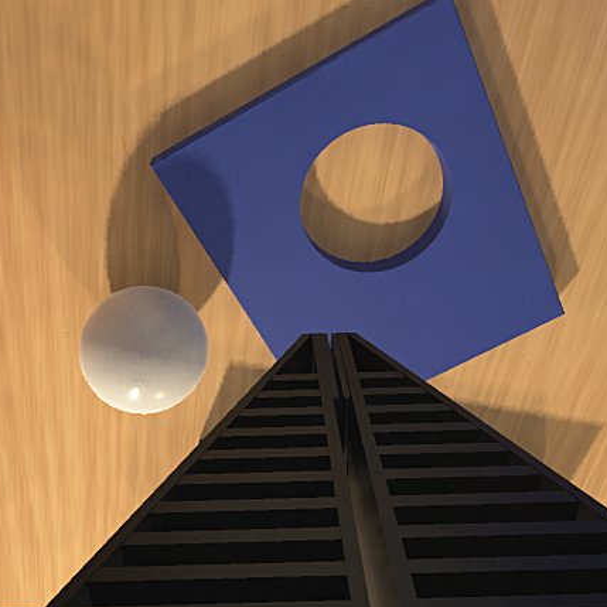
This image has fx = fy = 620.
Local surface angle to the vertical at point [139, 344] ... 54 deg
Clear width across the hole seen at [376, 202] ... 48 mm
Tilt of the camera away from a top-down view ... 28 deg
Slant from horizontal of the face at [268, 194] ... 0 deg
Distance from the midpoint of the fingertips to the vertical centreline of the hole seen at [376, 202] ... 29 mm
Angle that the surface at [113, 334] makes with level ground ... 49 deg
